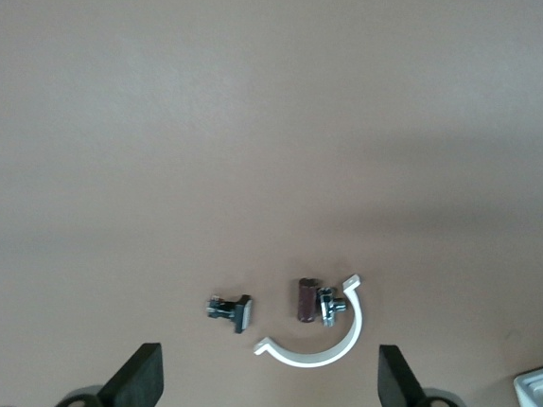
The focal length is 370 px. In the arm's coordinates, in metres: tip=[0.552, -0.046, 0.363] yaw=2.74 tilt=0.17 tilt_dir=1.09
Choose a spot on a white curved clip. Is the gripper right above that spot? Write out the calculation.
White curved clip: at (300, 360)
Going straight down, the gripper lands at: (289, 204)
Offset right in the image ≈ 0.013 m
Offset up in the image ≈ -0.250 m
Image right, in the arm's axes = (cos(yaw), sin(yaw)) = (cos(2.74), sin(2.74)) = (-0.920, 0.391)
Image up, in the arm's axes = (-sin(yaw), cos(yaw)) = (-0.391, -0.920)
Move = offset right × image right + offset up × image up = 0.013 × (-0.920, 0.391) + (-0.250) × (-0.391, -0.920) = (0.086, 0.235) m
Goal = tip + move = (0.552, -0.046) + (0.086, 0.235) = (0.638, 0.189) m
Distance to move = √(0.086² + 0.235²) = 0.250 m
Lined up (within 0.02 m)? 0.250 ≥ 0.02, so no
